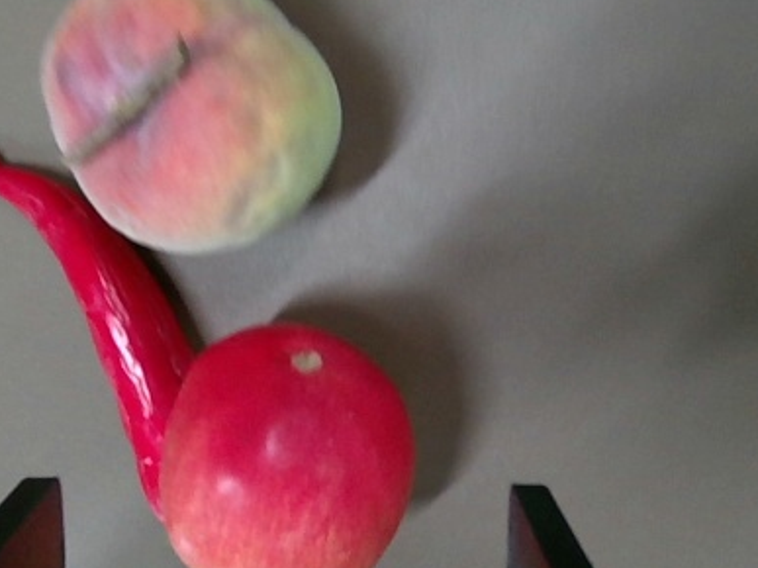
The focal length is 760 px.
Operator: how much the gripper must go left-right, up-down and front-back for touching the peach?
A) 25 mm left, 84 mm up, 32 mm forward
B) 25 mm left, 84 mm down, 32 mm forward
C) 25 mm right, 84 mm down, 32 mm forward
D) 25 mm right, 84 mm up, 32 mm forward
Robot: A
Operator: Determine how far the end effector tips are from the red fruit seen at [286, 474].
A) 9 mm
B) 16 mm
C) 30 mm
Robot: C
